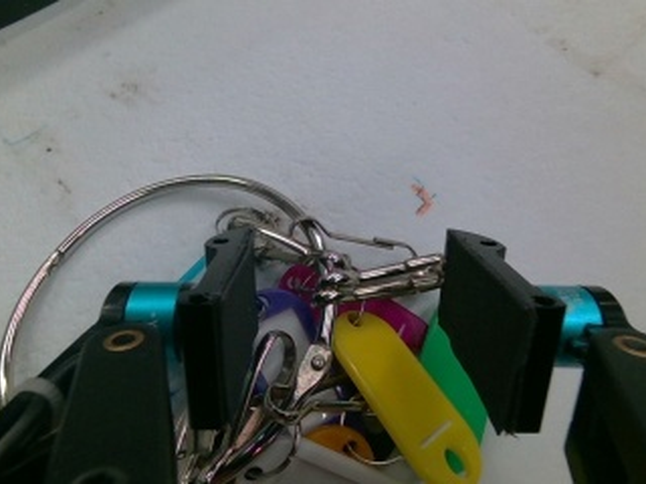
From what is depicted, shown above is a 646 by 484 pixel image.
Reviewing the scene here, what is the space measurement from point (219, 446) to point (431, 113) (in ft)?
0.41

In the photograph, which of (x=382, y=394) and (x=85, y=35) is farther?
(x=85, y=35)

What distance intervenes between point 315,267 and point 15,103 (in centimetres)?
12.2

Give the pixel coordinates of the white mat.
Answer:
(485, 111)

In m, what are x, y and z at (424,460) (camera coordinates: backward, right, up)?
(-0.096, 0.022, -0.048)

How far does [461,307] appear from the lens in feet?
0.29

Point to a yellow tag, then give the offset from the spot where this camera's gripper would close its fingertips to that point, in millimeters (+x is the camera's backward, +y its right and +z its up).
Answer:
[404, 398], offset (13, 13, -28)

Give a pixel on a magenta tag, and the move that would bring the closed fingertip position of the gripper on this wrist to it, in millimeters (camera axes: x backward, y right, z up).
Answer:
(408, 325), offset (-7, 18, -15)

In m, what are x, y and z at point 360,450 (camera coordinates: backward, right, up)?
(-0.108, 0.009, -0.052)

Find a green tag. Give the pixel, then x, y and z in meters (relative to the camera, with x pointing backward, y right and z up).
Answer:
[455, 388], at (-0.109, 0.033, -0.036)

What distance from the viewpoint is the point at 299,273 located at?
0.385 ft

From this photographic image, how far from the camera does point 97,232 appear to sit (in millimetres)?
132

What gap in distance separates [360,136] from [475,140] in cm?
4.0

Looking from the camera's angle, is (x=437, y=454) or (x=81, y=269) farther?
(x=81, y=269)

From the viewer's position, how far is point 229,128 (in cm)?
14.9

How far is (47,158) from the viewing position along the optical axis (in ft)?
0.46

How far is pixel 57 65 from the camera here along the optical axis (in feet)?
0.51

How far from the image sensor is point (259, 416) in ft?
0.34

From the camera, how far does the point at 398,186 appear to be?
14.5 centimetres

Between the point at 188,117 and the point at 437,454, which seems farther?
the point at 188,117

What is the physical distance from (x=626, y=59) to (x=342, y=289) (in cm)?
15.4

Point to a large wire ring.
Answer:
[69, 263]
